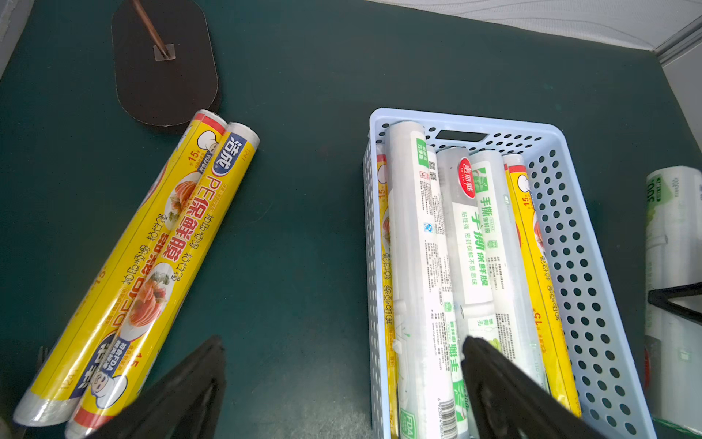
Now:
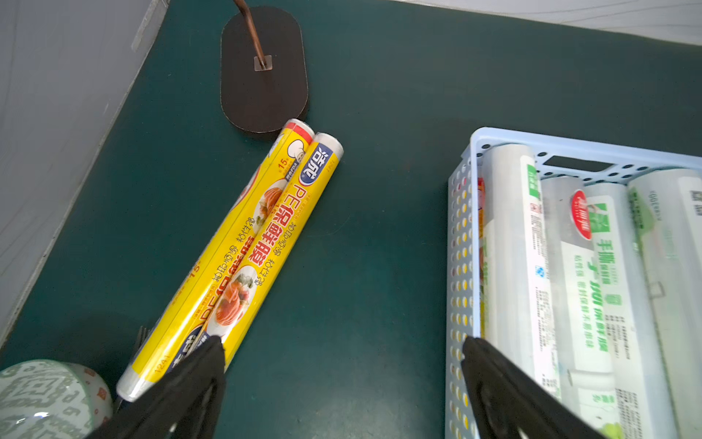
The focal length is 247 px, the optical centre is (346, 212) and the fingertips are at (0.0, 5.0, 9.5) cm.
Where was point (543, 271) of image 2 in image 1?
[431, 227]
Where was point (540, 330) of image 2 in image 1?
[429, 275]
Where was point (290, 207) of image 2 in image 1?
[204, 199]
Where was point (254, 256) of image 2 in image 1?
[168, 252]
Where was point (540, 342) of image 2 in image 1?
[429, 285]
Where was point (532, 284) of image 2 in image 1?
[422, 238]
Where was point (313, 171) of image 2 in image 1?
[227, 161]
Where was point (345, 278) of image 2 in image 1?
[271, 261]
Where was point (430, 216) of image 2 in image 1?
[351, 194]
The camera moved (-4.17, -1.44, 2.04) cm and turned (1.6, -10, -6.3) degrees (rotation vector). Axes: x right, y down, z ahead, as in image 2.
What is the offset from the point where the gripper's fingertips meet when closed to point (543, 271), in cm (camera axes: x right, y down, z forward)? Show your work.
In image 1: (431, 227)
Lens distortion: small
Corrected for the turn = (431, 227) rotated by (-1.6, 10, 6.3) degrees = (480, 248)
Shift in x = 480 − 543 = -63 px
Pixels from centre = 480 − 346 = 134 px
Depth = (focal length × move right − pixels from centre × move ahead) ÷ shift = (247 × (-4.17) − 134 × 2.04) ÷ (-63) = (-1029.99 − 273.36) ÷ (-63) = -1303.35 ÷ (-63) = 20.7 cm
Right of the camera ≈ 16.5 cm
Down from the camera ≈ 4.7 cm
Offset = (right, down, depth) − fingertips = (16.5, 4.7, 20.7) − (0.0, 5.0, 9.5) = (16.5, -0.3, 11.2) cm
Is that point where the fingertips would close? no
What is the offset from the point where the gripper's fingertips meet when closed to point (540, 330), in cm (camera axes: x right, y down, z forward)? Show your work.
In image 1: (429, 275)
Lens distortion: small
Corrected for the turn = (429, 275) rotated by (-1.6, 10, 6.3) degrees = (473, 300)
Shift in x = 473 − 540 = -67 px
Pixels from centre = 473 − 346 = 127 px
Depth = (focal length × move right − pixels from centre × move ahead) ÷ shift = (247 × (-4.17) − 127 × 2.04) ÷ (-67) = (-1029.99 − 259.08) ÷ (-67) = -1289.07 ÷ (-67) = 19.2 cm
Right of the camera ≈ 15.1 cm
Down from the camera ≈ 8.7 cm
Offset = (right, down, depth) − fingertips = (15.1, 8.7, 19.2) − (0.0, 5.0, 9.5) = (15.1, 3.7, 9.7) cm
Is that point where the fingertips would close? no
